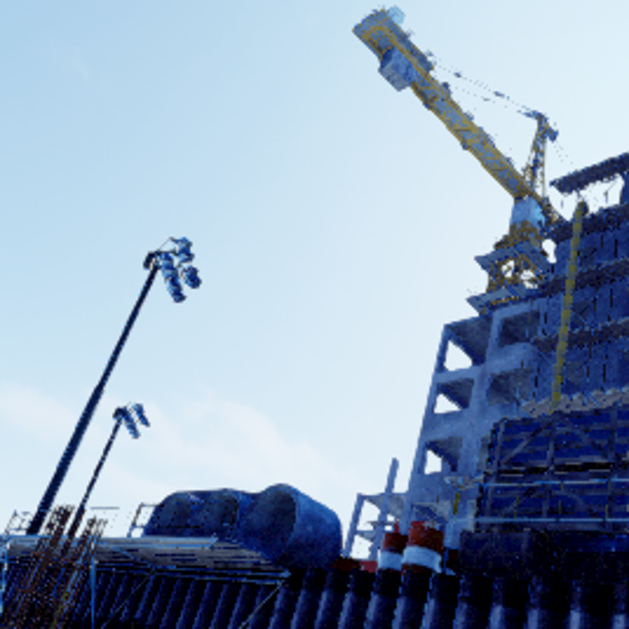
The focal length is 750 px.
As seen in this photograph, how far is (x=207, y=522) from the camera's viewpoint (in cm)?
1576

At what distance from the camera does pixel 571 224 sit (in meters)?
45.0

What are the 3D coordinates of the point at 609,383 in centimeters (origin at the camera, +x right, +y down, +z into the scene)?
(1513, 362, 3870)

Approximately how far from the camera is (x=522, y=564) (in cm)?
987

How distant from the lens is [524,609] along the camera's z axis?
346 inches

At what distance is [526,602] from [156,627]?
25.2 ft

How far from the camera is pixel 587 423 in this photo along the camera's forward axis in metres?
10.5

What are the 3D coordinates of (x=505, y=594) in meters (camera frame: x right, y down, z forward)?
(2.27, 3.35, 8.92)

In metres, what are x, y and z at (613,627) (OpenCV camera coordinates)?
(3.11, 3.27, 7.81)

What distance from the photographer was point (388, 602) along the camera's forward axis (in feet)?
33.6

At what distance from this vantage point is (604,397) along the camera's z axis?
3709 centimetres

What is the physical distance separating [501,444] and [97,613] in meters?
9.24

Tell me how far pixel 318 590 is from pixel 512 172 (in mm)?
62211

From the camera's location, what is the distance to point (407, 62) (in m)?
61.1

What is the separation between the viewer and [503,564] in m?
10.2
